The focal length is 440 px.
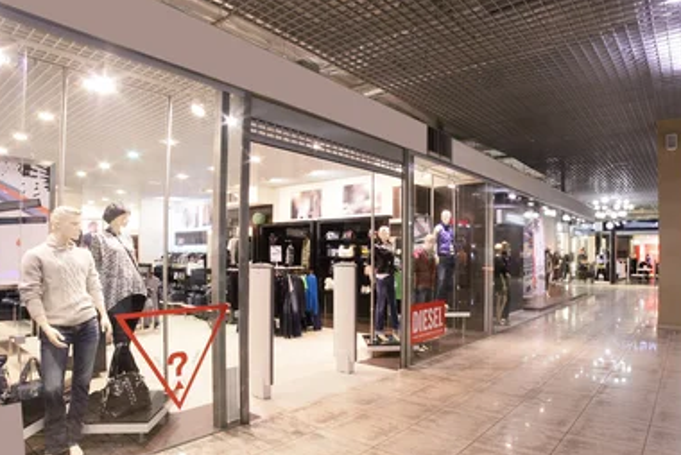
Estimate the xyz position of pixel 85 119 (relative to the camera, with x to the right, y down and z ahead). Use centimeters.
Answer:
(-276, -115, 524)

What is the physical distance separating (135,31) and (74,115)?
2579mm

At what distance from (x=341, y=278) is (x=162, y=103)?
264 cm

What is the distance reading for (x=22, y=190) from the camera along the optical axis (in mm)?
3310

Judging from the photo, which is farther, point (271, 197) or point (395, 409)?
point (271, 197)

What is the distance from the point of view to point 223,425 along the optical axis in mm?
3428

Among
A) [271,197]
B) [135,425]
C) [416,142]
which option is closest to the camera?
[135,425]

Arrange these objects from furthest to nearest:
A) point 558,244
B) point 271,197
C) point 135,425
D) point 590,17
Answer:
1. point 558,244
2. point 271,197
3. point 590,17
4. point 135,425

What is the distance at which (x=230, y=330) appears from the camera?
138 inches

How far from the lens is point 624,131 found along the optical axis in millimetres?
7899

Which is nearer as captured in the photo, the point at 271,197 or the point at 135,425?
the point at 135,425

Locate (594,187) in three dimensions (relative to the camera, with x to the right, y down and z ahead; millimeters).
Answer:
(8681, -1333, 14273)

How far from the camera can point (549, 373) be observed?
15.8 ft

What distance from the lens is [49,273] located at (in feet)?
9.63

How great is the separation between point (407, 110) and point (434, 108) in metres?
0.43

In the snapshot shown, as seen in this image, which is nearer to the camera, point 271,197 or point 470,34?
point 470,34

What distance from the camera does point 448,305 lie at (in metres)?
6.83

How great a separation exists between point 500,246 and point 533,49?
4498 millimetres

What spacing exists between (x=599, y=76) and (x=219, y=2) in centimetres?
452

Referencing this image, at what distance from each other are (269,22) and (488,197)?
4.86 metres

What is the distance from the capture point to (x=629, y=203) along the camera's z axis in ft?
60.2

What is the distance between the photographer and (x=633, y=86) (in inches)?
227

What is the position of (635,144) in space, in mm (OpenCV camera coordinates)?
(6196, -1719, 8763)
